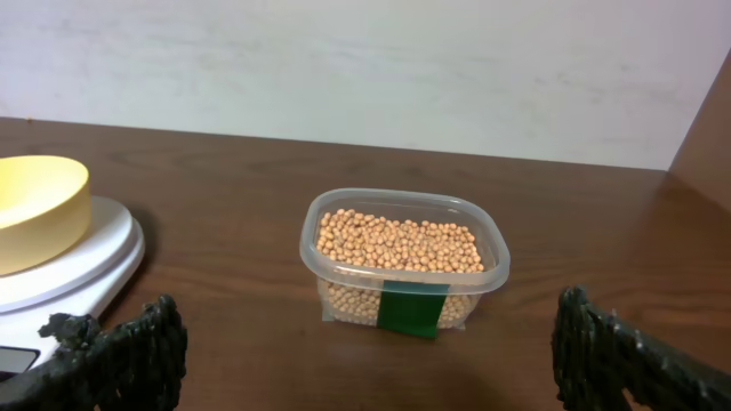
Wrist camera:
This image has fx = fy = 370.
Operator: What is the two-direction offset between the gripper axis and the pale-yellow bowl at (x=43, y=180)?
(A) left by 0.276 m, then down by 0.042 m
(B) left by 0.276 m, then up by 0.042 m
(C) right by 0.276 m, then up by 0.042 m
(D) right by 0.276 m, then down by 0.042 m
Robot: A
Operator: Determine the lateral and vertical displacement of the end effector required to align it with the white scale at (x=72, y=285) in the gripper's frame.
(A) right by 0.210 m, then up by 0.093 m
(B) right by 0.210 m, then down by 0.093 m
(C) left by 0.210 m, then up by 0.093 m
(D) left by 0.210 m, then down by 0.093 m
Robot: D
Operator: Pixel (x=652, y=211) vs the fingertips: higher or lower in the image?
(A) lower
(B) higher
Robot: B
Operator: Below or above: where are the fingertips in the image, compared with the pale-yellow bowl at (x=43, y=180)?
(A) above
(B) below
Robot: B
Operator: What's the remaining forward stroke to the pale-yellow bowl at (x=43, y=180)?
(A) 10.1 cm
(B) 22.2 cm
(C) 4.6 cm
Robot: B
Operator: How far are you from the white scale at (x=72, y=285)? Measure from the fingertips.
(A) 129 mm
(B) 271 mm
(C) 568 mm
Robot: B
